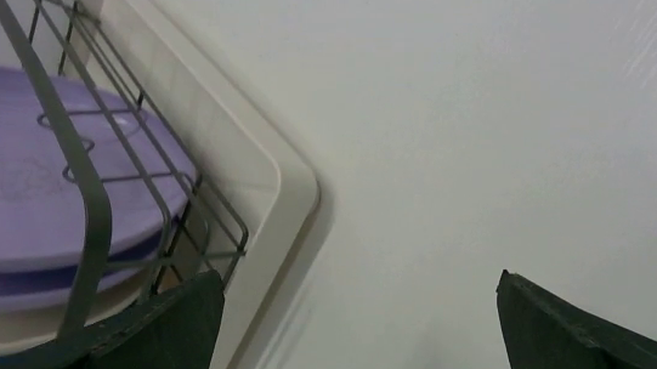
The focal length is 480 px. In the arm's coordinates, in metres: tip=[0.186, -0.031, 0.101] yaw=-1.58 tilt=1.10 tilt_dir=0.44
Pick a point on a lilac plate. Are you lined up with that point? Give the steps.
Lilac plate: pixel (33, 205)
Spot straight below the gripper: (500, 275)
Gap right in the image ≈ -0.219 m
Gap up in the image ≈ 0.040 m
Image right, in the arm's axes = (cos(yaw), sin(yaw)) = (cos(-1.58), sin(-1.58)) = (-0.009, -1.000)
Image up, in the arm's axes = (-sin(yaw), cos(yaw)) = (1.000, -0.009)
Move = gap right × image right + gap up × image up = -0.219 × (-0.009, -1.000) + 0.040 × (1.000, -0.009) = (0.042, 0.219) m
Goal = tip + move = (0.186, -0.031) + (0.042, 0.219) = (0.228, 0.188) m
Distance to move = √(0.042² + 0.219²) = 0.223 m
Lined up (within 0.02 m)? 0.223 ≥ 0.02, so no
